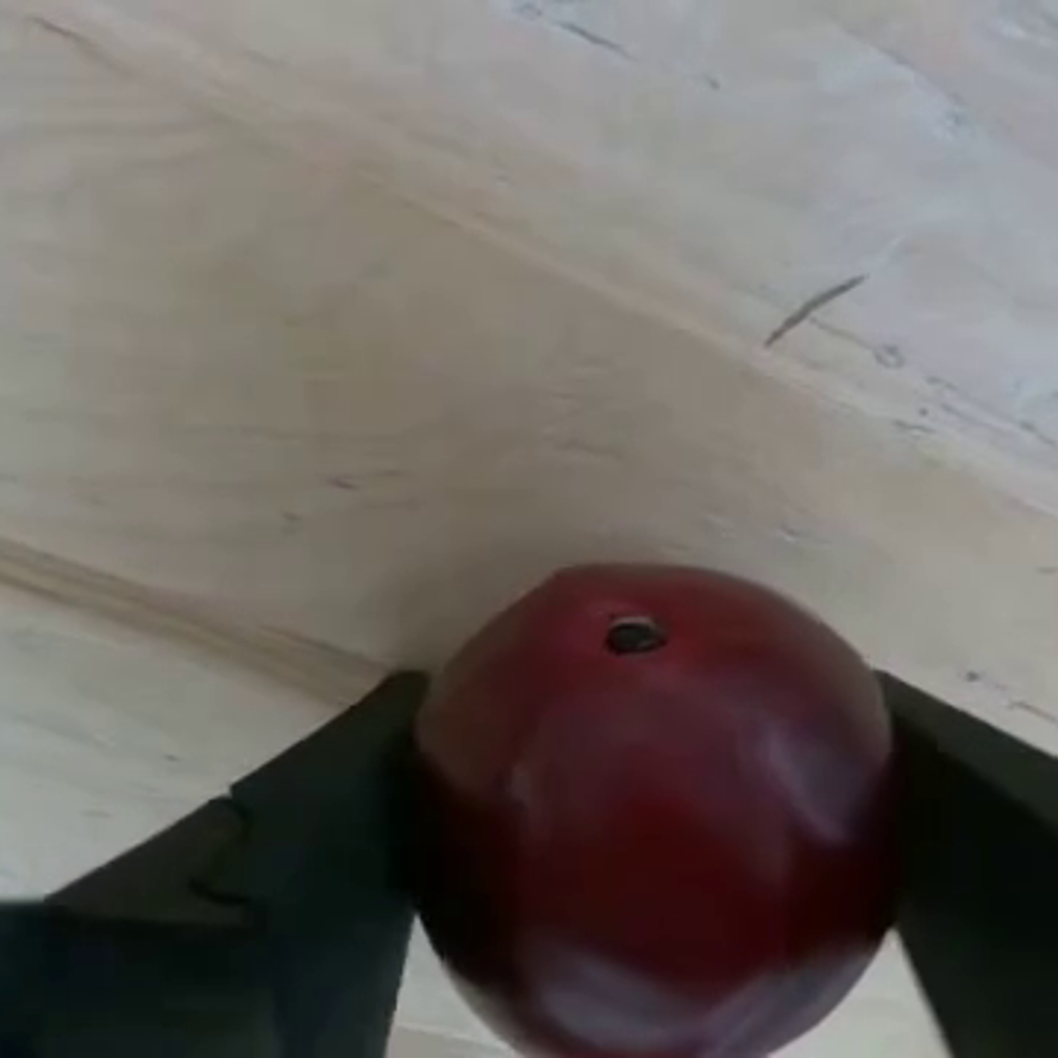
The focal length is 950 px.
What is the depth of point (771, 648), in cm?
8.5
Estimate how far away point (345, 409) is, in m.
0.098
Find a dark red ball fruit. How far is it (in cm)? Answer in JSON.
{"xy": [659, 853], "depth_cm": 7.7}
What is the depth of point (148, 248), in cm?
8.8
